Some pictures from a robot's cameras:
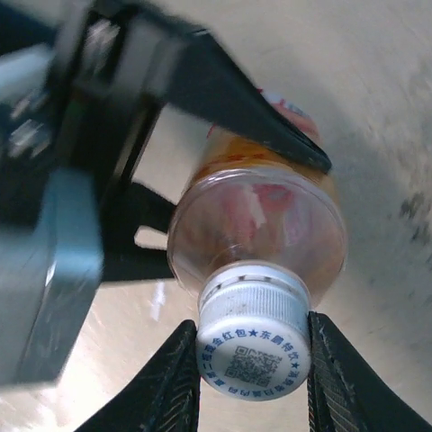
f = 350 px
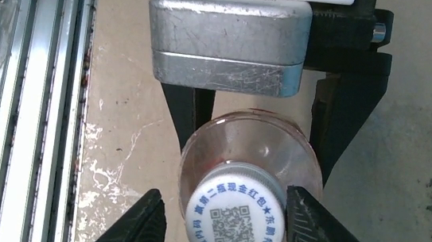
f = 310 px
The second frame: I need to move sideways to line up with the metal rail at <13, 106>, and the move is 0.22 m to the left.
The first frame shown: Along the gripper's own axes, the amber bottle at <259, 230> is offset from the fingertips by 0.00 m to the right, 0.02 m up and 0.03 m forward.
